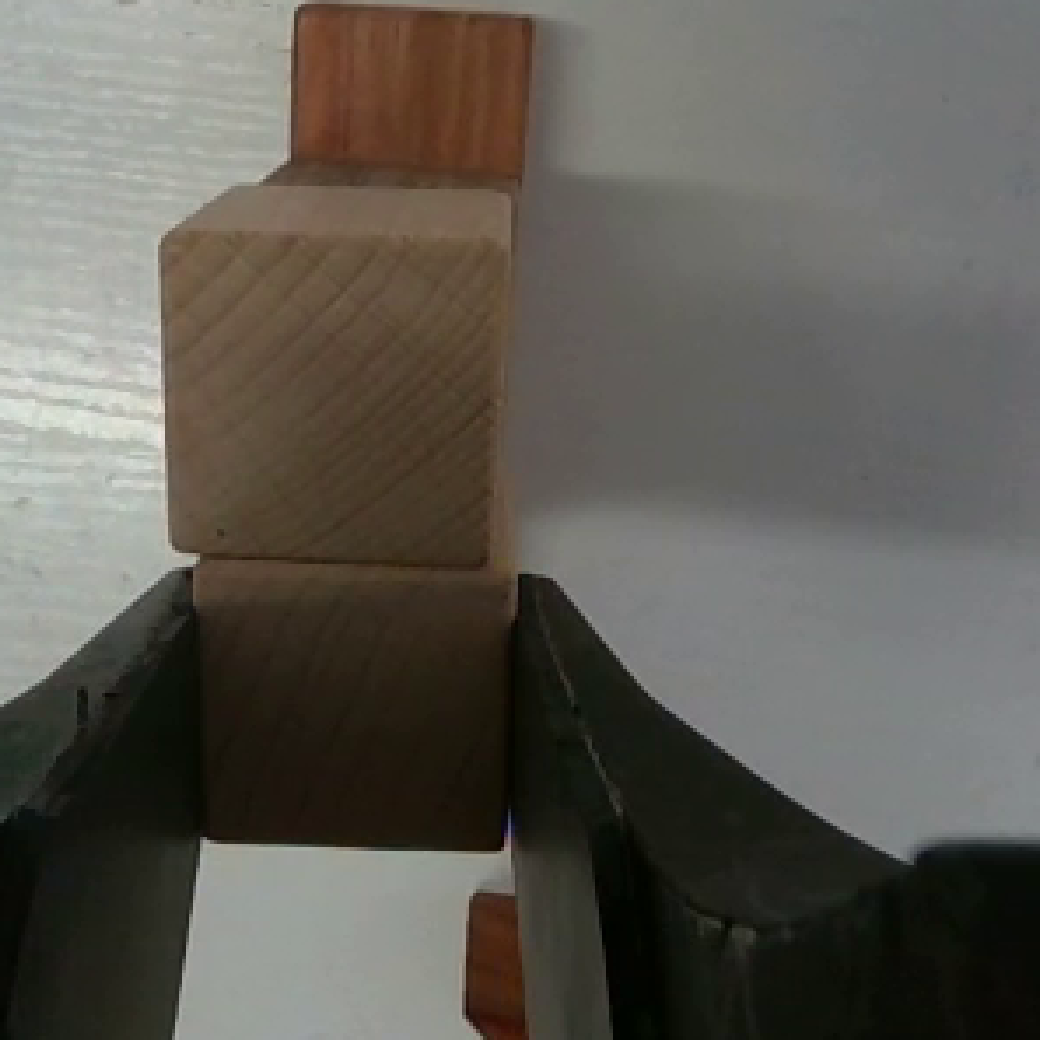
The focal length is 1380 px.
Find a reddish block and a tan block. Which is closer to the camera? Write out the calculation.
Reddish block: pixel (414, 82), depth: about 17.1 cm
Tan block: pixel (351, 709), depth: about 13.2 cm
Compare the depths: 13.2 < 17.1
Closer to the camera: tan block
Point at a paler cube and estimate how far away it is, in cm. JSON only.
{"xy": [337, 379], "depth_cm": 12.1}
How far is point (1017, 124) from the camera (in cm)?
18.0
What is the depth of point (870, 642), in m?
0.205
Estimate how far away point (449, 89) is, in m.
0.171
